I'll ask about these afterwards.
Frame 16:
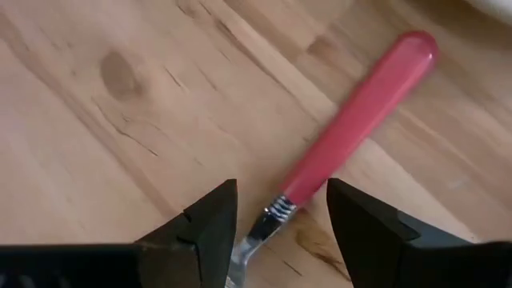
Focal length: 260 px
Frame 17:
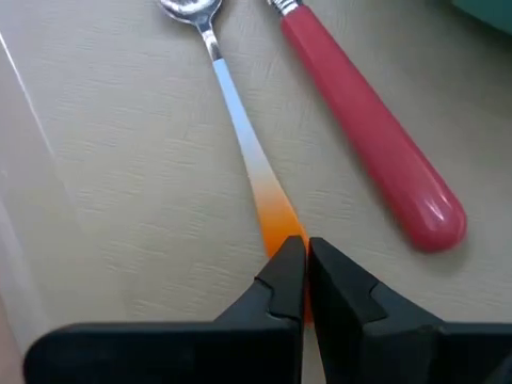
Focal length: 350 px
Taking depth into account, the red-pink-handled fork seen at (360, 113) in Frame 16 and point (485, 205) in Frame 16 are 6.5 cm apart.
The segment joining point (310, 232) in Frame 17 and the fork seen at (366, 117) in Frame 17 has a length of 4.2 cm.
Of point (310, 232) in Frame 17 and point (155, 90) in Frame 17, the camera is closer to point (310, 232) in Frame 17.
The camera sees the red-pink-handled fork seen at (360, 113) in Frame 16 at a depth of 11.3 cm.
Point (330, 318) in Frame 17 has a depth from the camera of 7.5 cm.
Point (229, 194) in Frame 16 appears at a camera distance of 9.0 cm.
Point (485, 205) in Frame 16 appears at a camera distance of 10.8 cm.
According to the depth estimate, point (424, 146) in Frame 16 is 11.3 cm from the camera.
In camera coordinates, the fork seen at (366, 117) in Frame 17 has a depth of 10.9 cm.
